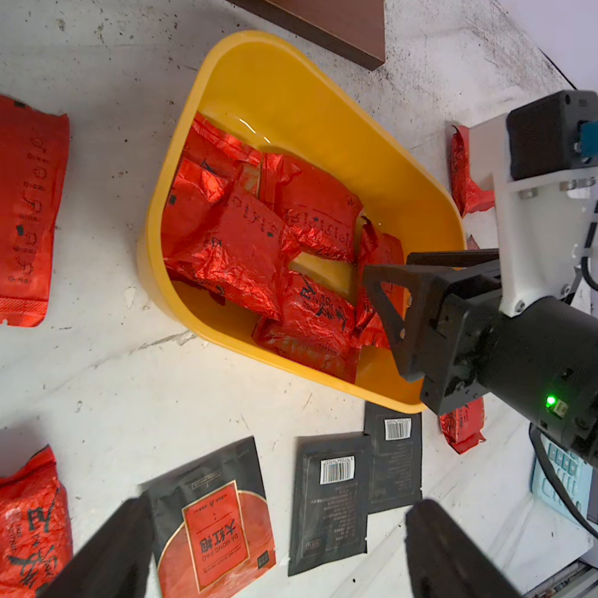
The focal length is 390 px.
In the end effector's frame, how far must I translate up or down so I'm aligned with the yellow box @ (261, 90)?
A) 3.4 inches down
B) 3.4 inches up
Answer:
B
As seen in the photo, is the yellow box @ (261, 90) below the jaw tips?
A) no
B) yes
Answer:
A
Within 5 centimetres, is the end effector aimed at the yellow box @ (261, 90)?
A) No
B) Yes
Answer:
A
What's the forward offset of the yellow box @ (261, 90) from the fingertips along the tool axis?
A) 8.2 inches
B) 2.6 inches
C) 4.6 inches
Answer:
A
